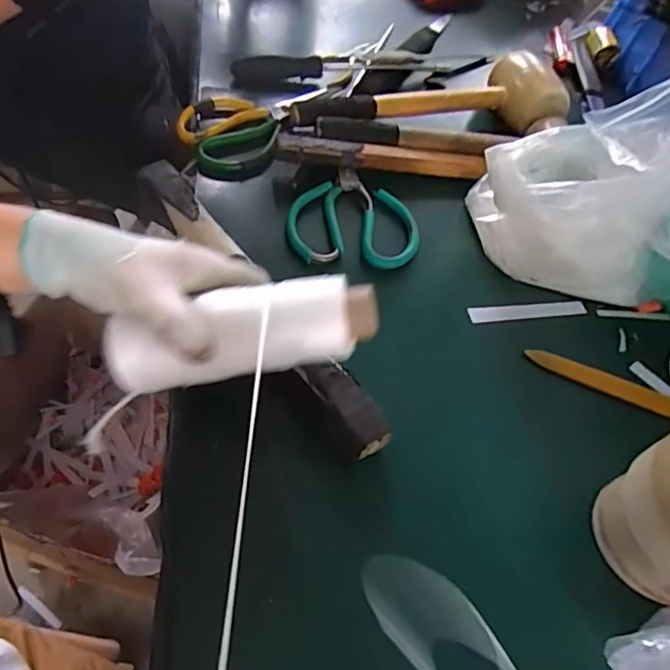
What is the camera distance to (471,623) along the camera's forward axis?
0.29 metres

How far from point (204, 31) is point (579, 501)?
2.320ft

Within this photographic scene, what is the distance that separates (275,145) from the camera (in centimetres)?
54.6

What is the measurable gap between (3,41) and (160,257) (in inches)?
25.13

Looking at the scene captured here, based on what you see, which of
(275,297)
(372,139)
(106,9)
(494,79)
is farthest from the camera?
(106,9)

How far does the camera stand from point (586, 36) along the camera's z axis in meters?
0.80

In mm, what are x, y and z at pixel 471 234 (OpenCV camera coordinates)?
(123, -92, 559)

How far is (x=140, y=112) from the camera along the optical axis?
84.9cm

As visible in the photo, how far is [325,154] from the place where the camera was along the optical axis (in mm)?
552

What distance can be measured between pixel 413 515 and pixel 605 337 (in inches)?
9.83

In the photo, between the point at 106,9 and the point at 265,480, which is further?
the point at 106,9

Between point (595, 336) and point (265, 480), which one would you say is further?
point (595, 336)

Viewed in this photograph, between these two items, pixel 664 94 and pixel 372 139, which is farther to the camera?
pixel 372 139

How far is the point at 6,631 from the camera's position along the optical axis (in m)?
0.41

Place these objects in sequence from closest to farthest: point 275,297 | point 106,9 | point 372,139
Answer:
point 275,297
point 372,139
point 106,9

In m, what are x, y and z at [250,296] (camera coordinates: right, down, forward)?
(-0.056, -0.023, 0.336)

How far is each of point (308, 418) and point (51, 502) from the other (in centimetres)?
55.6

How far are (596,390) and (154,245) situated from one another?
1.228ft

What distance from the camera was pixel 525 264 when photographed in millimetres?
536

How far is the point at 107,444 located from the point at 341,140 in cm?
61.2

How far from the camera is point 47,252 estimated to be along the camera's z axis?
31.8 cm

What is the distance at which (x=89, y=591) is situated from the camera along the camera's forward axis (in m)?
0.93

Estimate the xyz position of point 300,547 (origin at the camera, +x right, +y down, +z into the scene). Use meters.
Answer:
(-0.028, 0.158, 0.380)
